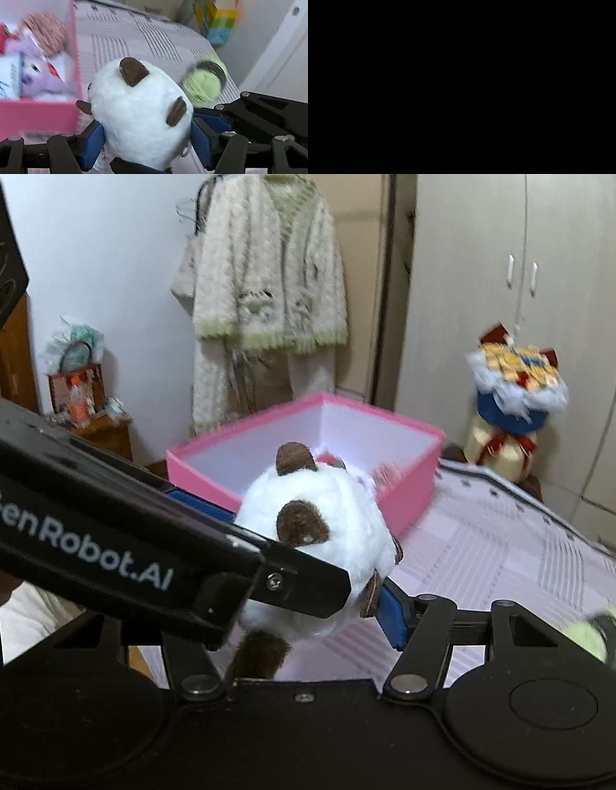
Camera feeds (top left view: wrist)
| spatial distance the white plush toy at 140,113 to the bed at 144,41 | 430 mm |
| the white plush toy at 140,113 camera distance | 136 mm |
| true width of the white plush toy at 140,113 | 77 mm |
